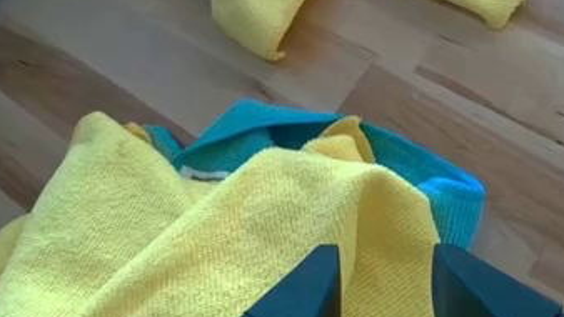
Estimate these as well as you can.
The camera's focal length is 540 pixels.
In the pointing direction, the distance still to close between the jaws and the teal towel @ (441, 191) is 11 centimetres.
The horizontal offset in the image from the tool tip to the teal towel @ (441, 191) is 3 centimetres right.
